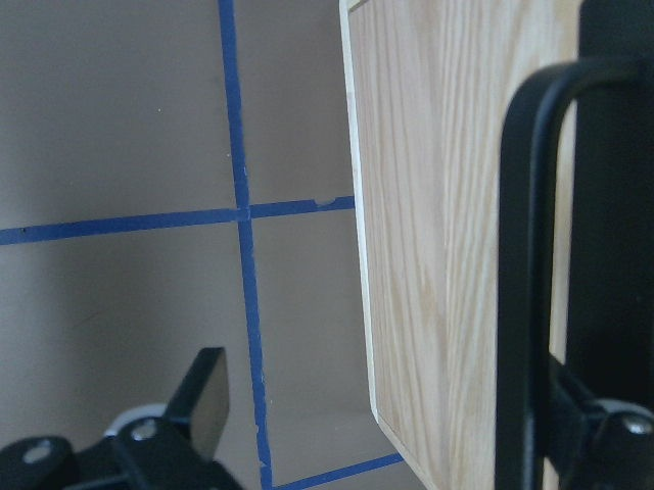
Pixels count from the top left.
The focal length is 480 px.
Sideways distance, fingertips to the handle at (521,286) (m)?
right 0.033 meters
